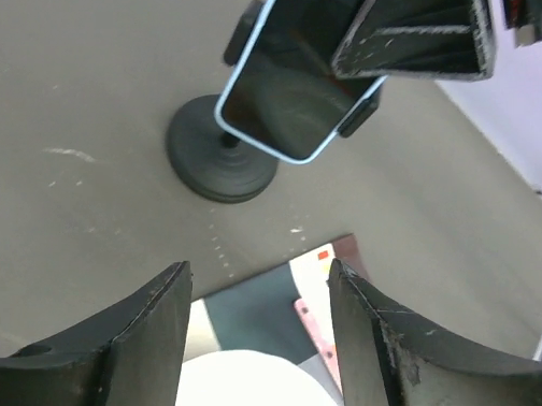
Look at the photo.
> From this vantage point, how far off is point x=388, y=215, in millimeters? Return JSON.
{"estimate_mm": 477}
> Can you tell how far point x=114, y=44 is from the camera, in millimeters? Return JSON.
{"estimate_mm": 409}
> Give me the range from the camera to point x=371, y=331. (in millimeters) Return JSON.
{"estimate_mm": 92}
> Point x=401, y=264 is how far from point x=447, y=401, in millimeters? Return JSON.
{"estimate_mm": 425}
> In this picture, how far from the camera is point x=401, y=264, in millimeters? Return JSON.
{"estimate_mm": 461}
